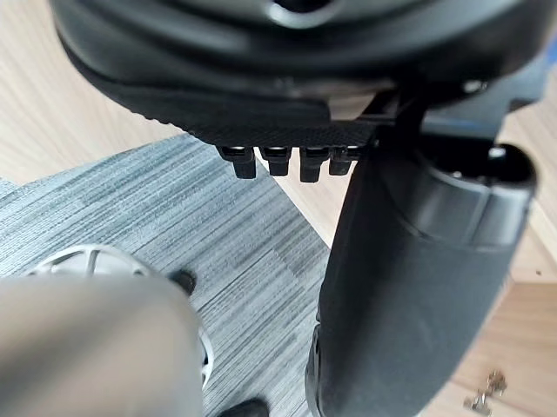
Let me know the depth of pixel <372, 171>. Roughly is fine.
Approximately 5 cm.
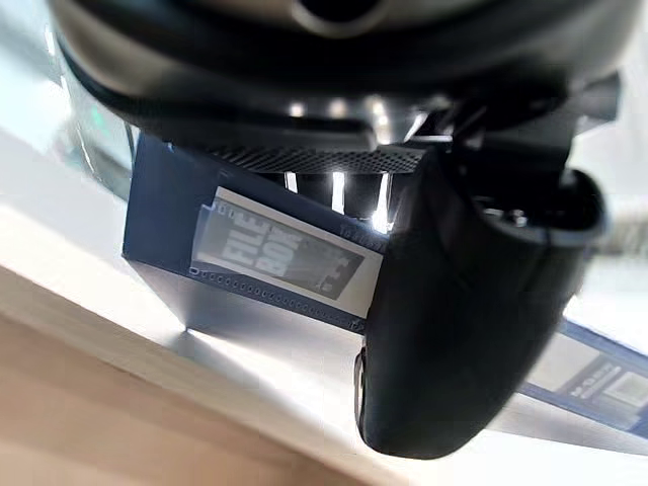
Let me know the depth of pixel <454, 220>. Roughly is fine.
Approximately 5 cm.
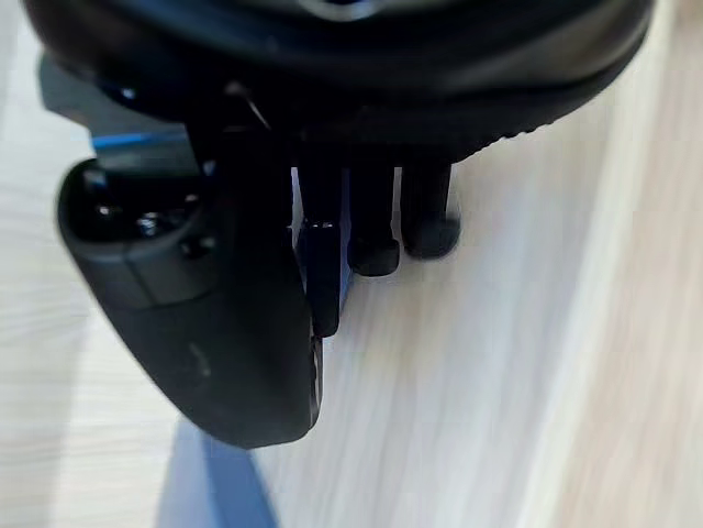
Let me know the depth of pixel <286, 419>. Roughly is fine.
Approximately 8 cm.
